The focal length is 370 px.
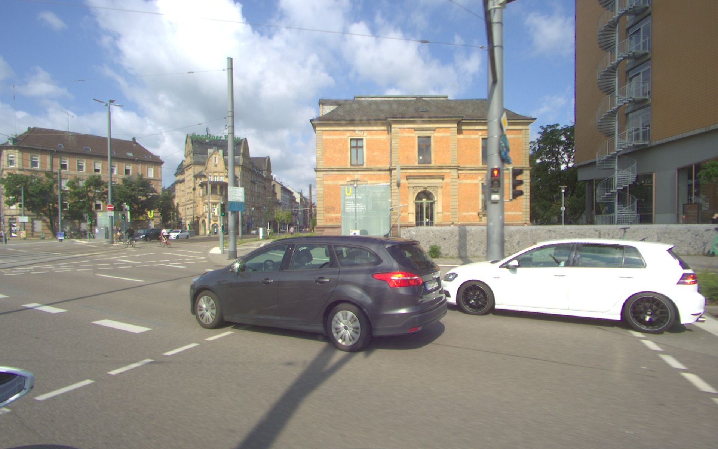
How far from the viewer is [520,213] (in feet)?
114

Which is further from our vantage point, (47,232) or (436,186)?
(47,232)

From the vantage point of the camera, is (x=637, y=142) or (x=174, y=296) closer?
(x=174, y=296)

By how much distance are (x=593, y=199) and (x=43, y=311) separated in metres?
36.9

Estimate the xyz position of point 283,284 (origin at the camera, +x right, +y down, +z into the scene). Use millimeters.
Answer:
(-1091, 726, 5261)

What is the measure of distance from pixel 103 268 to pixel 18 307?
8.58 meters

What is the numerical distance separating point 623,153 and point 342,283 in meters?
37.4

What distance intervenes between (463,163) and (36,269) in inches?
1226

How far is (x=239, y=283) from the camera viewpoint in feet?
18.7

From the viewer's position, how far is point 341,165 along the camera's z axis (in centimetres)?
3446

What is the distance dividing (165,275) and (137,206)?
6934 centimetres

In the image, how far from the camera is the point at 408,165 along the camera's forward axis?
3377cm

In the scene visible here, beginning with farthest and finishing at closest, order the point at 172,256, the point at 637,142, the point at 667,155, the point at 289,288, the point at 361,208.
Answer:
the point at 637,142 → the point at 667,155 → the point at 361,208 → the point at 172,256 → the point at 289,288

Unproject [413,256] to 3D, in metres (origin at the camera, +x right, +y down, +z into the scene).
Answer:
(0.85, 0.38, 5.74)

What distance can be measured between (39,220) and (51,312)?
7868cm

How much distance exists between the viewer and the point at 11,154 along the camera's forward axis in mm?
64308

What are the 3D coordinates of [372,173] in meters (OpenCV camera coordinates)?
(1.24, -5.22, 34.45)

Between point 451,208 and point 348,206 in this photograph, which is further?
point 451,208

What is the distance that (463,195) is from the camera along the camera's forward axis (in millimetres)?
34594

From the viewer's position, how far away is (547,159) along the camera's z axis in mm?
61771

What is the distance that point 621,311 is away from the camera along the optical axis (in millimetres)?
5774

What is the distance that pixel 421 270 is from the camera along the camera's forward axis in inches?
203

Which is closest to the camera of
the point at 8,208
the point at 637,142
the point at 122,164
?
the point at 637,142
